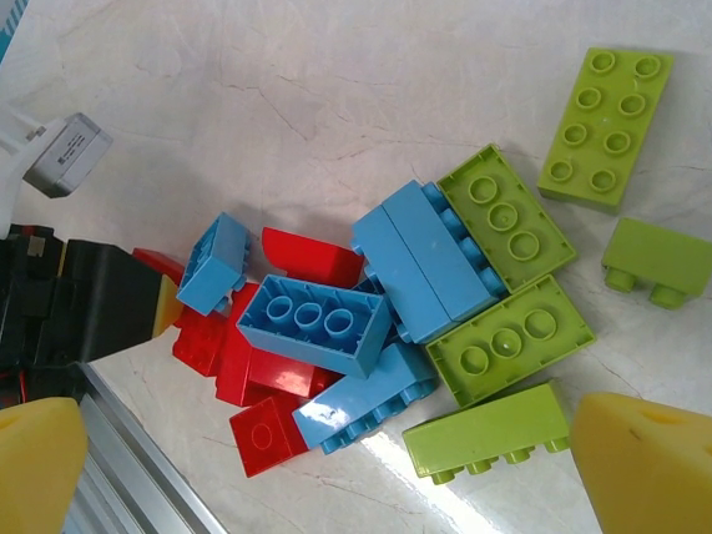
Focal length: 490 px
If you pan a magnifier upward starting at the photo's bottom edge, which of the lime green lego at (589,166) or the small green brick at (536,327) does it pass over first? The small green brick.
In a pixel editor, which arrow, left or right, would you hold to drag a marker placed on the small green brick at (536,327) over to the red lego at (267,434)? Left.
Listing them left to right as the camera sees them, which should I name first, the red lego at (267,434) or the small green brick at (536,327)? The red lego.
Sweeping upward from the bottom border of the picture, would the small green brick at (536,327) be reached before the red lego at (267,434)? No.
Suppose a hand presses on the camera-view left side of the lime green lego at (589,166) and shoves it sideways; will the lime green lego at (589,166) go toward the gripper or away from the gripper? Away from the gripper.
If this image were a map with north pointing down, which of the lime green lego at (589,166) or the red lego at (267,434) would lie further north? The red lego.
